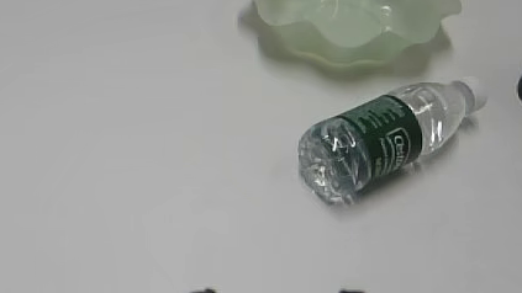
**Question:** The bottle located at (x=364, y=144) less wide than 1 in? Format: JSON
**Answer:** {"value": false}

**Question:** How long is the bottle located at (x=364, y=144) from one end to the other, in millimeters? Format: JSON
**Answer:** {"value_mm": 171}

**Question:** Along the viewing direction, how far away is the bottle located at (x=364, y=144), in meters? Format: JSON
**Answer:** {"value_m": 0.44}

